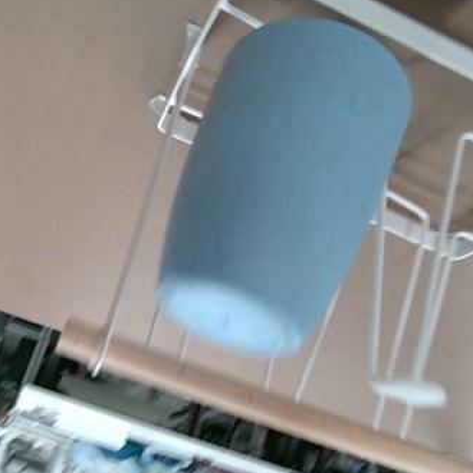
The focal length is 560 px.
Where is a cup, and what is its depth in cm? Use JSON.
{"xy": [282, 189], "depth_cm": 17.4}
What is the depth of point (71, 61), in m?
0.334
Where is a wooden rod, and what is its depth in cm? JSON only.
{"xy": [296, 411], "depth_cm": 24.1}
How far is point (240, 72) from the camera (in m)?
0.200
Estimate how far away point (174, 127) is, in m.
0.349
